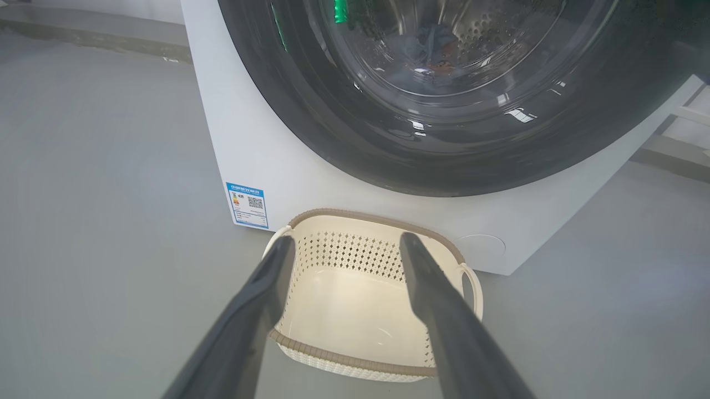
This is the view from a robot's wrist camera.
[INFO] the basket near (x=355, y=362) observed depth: 28.5 cm
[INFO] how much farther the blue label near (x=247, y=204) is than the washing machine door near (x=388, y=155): 14.5 cm
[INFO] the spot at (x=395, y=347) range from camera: 43.5 cm
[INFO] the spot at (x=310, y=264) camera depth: 49.3 cm
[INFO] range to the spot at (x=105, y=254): 46.0 cm
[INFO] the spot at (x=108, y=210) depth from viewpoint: 52.1 cm
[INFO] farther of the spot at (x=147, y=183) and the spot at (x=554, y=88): The spot at (x=147, y=183)
